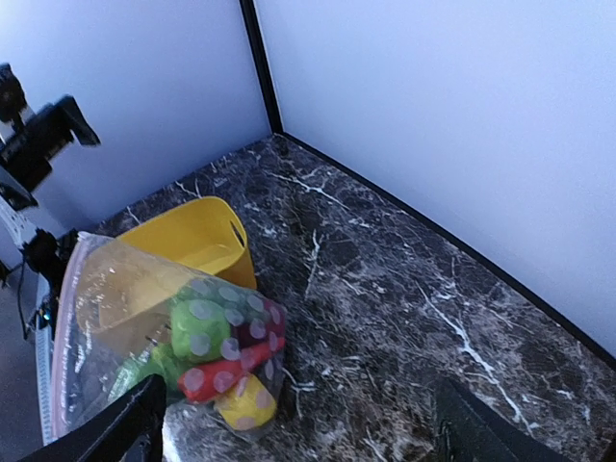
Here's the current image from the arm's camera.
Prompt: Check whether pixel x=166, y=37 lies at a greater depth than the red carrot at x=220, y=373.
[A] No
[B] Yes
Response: B

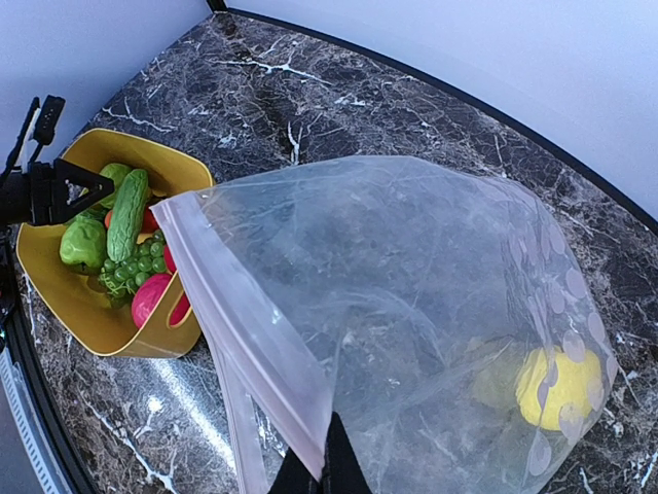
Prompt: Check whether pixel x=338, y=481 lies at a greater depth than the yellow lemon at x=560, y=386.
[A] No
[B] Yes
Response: A

